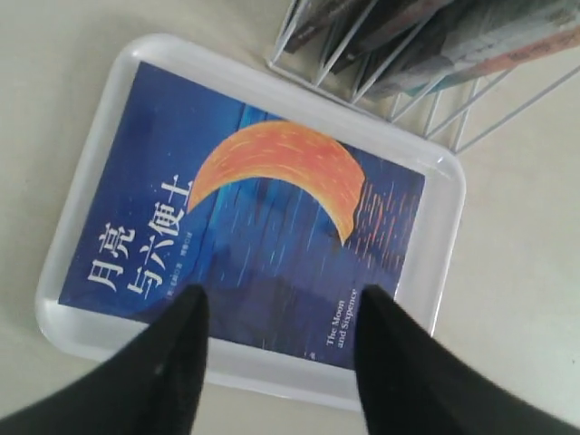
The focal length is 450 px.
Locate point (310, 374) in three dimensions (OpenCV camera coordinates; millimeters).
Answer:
(15, 117, 300)

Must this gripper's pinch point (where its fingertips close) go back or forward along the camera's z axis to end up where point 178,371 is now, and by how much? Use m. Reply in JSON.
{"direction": "back", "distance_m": 0.035}

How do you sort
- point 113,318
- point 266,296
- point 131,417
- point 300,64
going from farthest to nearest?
point 300,64, point 266,296, point 113,318, point 131,417

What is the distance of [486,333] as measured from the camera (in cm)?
35.7

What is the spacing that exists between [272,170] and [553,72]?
10.56 inches

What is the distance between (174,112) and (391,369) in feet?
0.744

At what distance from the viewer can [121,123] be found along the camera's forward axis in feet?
0.880

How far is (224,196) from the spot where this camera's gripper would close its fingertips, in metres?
0.172

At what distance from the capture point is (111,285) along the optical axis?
26.3cm

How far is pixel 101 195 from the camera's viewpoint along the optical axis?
0.263 m

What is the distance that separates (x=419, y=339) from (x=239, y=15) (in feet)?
0.865

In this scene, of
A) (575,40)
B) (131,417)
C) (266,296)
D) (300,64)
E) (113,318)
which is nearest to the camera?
(131,417)

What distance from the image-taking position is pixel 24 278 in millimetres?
255

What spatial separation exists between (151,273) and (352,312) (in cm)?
13.6

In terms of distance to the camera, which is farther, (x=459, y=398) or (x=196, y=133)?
(x=196, y=133)

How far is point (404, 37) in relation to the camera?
10.66 inches

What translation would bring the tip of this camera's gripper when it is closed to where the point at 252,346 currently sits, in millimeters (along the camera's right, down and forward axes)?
(-23, 64, 170)

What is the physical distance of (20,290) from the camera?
25.5cm

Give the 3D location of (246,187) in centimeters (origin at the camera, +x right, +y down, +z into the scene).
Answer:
(-2.7, -0.8, 28.8)

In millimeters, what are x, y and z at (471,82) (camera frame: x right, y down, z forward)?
(145, -93, 357)

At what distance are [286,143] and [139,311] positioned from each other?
13.9 cm

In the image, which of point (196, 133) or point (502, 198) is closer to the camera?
point (196, 133)

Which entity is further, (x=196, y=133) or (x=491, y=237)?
(x=491, y=237)

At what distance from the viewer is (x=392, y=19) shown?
0.783 feet

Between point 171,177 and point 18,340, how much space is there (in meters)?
0.125

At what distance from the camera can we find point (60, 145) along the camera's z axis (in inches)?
10.36

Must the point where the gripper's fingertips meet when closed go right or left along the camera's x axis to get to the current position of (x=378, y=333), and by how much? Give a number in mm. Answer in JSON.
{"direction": "right", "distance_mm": 20}
